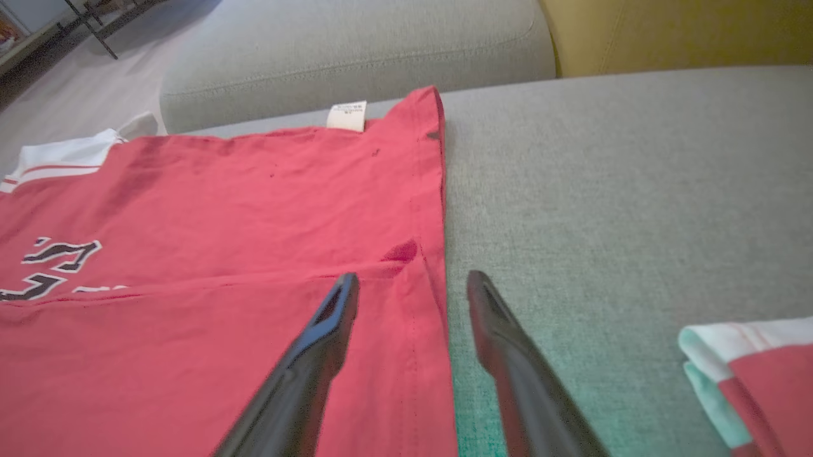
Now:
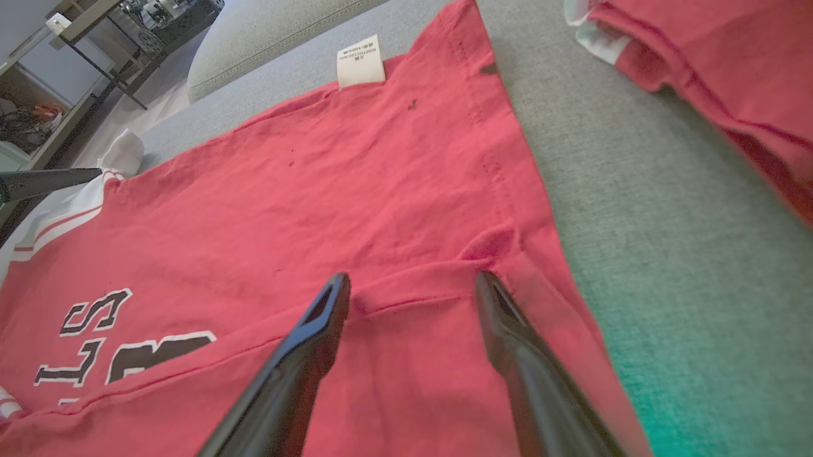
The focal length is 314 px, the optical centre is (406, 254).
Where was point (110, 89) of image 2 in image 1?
[81, 23]
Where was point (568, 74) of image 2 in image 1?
[669, 433]
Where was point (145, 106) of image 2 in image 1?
[115, 55]
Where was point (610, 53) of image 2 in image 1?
[726, 430]
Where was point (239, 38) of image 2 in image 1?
[235, 55]
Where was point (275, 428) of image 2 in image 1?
on the gripper
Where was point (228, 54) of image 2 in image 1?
[218, 71]
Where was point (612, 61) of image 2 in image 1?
[726, 441]
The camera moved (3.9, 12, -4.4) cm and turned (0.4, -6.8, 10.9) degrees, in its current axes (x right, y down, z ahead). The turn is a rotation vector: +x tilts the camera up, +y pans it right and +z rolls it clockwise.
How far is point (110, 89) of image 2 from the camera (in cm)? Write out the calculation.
In image 1: (81, 23)
Lens distortion: too large to triangulate
Depth by eye ≈ 228.2 cm
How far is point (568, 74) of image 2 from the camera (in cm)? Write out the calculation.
In image 1: (669, 433)
Lens distortion: too large to triangulate
Depth by eye ≈ 13.3 cm
